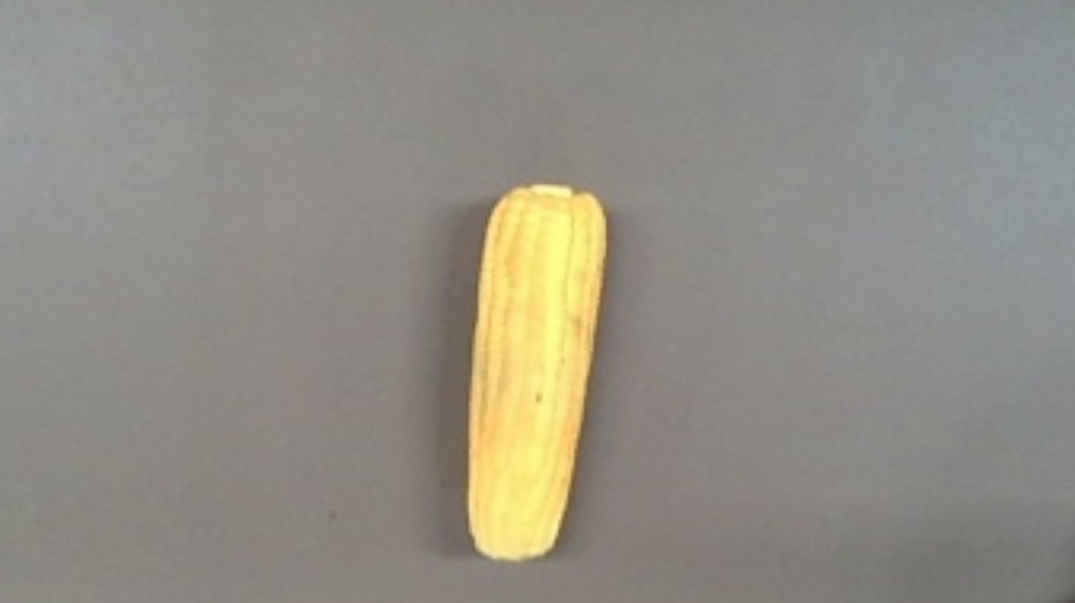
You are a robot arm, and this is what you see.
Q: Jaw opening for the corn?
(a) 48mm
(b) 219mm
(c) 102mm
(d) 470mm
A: (a)
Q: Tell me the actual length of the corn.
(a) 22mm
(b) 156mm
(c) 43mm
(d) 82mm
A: (b)
